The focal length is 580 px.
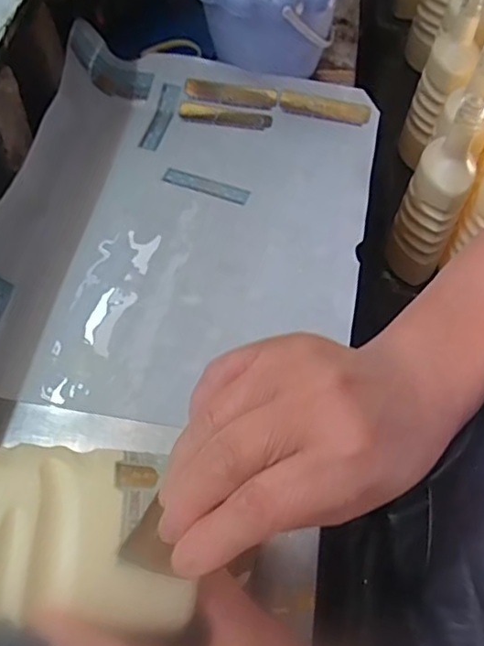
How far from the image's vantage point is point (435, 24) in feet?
3.325

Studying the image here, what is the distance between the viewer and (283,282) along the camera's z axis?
506mm

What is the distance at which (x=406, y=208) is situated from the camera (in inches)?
29.25

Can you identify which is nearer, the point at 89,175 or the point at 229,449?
the point at 229,449

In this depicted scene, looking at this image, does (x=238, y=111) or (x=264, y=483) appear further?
(x=238, y=111)

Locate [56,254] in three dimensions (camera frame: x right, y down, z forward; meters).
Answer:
(-0.158, -0.055, 0.533)

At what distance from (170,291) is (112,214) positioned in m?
0.104

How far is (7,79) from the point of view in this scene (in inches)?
18.79

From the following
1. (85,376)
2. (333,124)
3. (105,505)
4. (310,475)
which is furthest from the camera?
(333,124)

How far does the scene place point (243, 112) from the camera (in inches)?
24.35

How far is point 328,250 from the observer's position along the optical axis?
521 millimetres

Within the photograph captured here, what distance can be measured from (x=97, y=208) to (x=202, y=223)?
98 mm

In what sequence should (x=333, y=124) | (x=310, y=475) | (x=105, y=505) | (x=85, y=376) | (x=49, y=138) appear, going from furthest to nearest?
1. (x=333, y=124)
2. (x=49, y=138)
3. (x=85, y=376)
4. (x=105, y=505)
5. (x=310, y=475)

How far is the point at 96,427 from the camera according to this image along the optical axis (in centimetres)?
44.3

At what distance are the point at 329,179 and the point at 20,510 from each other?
42.0 cm

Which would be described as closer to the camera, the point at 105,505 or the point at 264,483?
the point at 264,483

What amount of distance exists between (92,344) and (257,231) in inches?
6.88

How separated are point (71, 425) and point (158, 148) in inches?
11.40

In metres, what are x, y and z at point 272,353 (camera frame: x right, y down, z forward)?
(0.013, 0.013, 0.232)

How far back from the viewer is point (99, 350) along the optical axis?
476 mm

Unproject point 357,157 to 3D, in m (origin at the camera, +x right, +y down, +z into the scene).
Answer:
(0.115, -0.159, 0.586)

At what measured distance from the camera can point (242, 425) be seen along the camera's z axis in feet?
0.703
